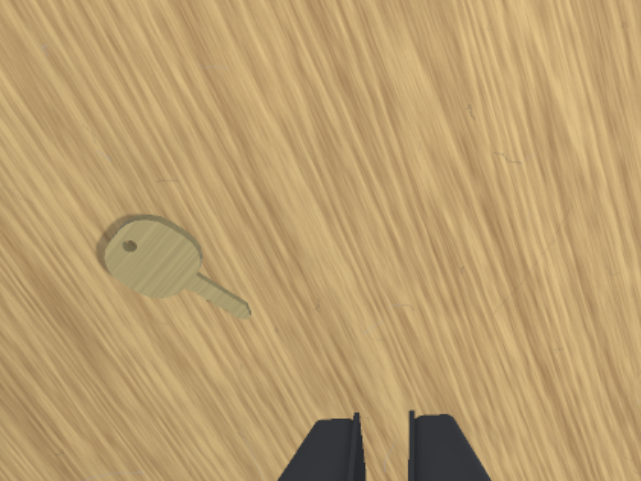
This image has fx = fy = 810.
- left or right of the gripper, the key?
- Left
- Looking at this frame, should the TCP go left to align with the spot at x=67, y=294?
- Yes
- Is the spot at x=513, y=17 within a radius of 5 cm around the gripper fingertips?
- No
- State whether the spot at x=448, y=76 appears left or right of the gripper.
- Right
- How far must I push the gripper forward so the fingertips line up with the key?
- About 10.0 cm
